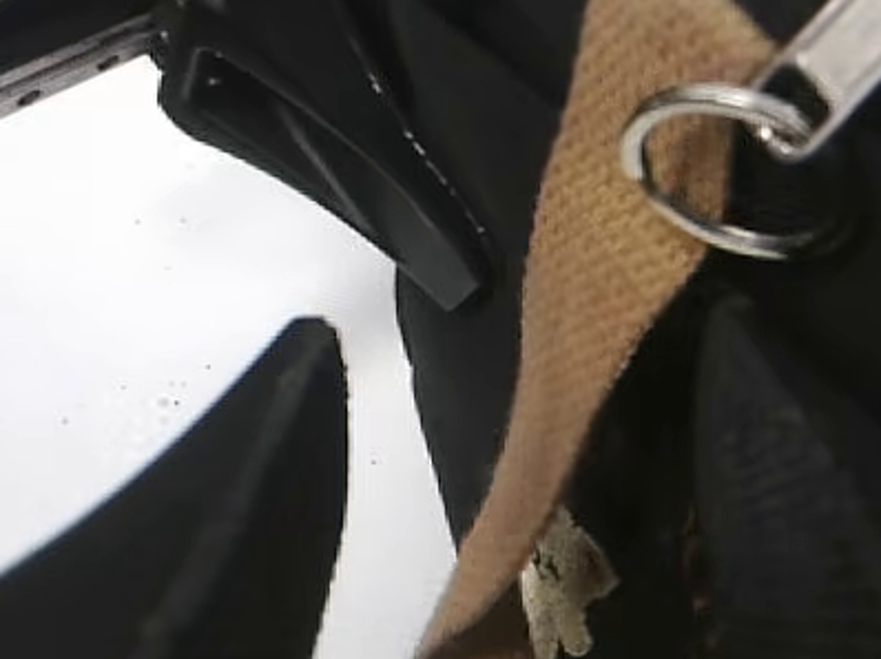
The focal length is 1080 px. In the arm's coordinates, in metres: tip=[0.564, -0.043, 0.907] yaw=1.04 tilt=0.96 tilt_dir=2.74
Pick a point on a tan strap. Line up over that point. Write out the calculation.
Tan strap: pixel (596, 242)
Where the gripper would land: (598, 541)
Gap right in the picture ~ 0.007 m
Gap up in the picture ~ 0.029 m
Picture right, in the arm's axes = (cos(yaw), sin(yaw)) = (cos(1.04), sin(1.04)) = (0.506, 0.862)
Picture up, in the arm's axes = (-sin(yaw), cos(yaw)) = (-0.862, 0.506)
Move = gap right * picture right + gap up * picture up = 0.007 * (0.506, 0.862) + 0.029 * (-0.862, 0.506) = (-0.021, 0.021) m
Goal = tip + move = (0.564, -0.043) + (-0.021, 0.021) = (0.543, -0.022) m
Length of the move = sqrt((-0.021)**2 + 0.021**2) = 0.030 m
Lined up before moving (within 0.02 m)? 0.030 >= 0.02, so no
